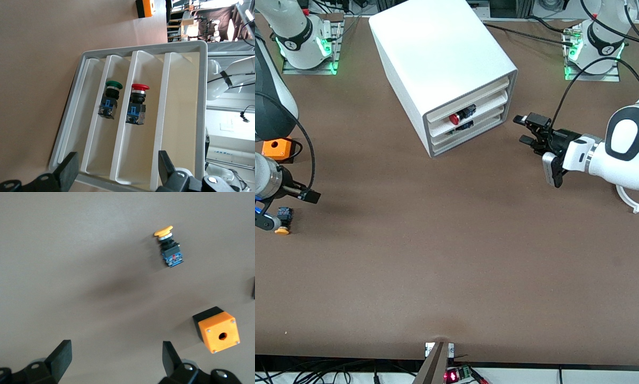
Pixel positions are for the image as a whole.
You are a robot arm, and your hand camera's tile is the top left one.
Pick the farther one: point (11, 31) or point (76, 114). Point (76, 114).
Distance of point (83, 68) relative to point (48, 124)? 0.152 meters.
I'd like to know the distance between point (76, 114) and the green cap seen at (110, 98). 0.098 meters.
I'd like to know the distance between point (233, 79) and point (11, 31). 0.798 meters.
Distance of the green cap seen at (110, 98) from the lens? 0.321 meters.
